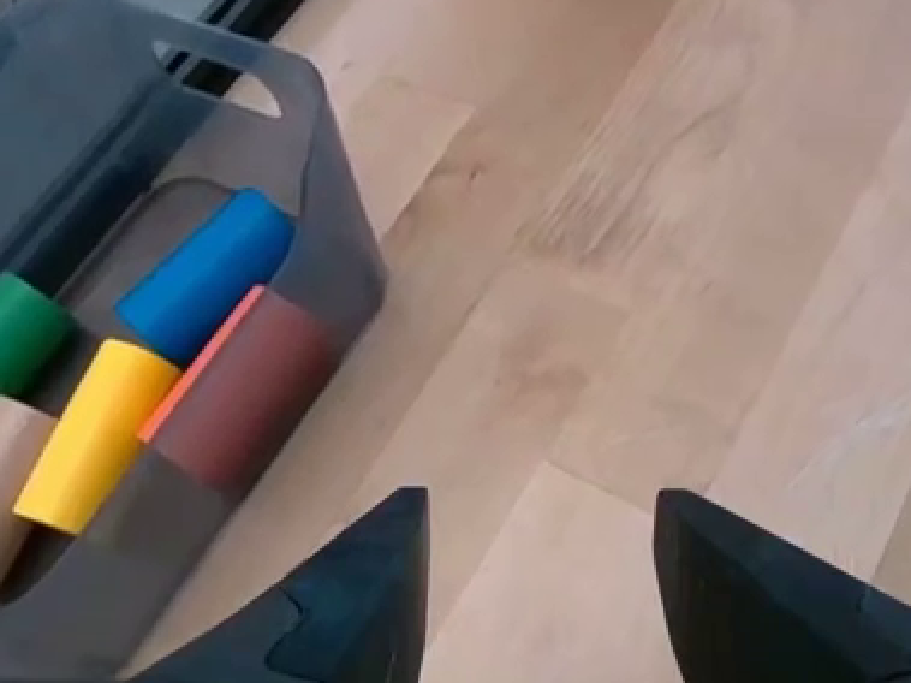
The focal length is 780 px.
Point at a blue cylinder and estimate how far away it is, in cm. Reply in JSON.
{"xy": [181, 304], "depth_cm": 25.2}
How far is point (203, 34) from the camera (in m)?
0.231
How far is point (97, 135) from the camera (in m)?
0.303
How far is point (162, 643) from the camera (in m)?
0.238
